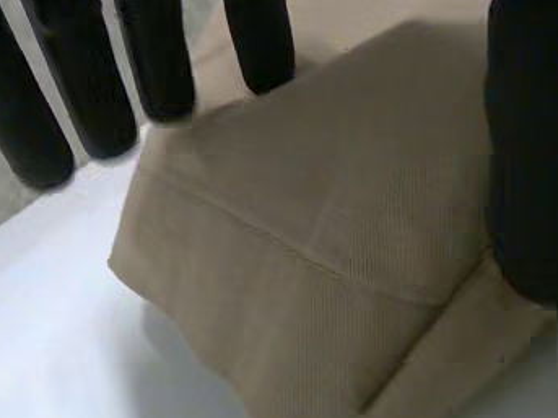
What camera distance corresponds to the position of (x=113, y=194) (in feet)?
1.546

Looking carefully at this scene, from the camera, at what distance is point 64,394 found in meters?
0.308

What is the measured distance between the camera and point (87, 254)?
1.357ft

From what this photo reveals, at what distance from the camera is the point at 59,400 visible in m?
0.305

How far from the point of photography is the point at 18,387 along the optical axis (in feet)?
1.074

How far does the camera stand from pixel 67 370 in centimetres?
32.3

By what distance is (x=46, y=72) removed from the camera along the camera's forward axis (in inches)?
20.62

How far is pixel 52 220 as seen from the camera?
18.95 inches

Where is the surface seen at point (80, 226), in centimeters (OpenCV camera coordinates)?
(-14.2, 1.3, 44.9)

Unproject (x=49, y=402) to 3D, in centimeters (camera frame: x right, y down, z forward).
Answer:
(-11.4, 9.6, 30.8)

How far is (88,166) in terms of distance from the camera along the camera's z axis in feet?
1.758

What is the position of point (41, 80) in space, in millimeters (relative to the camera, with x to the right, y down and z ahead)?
(-198, -107, 525)
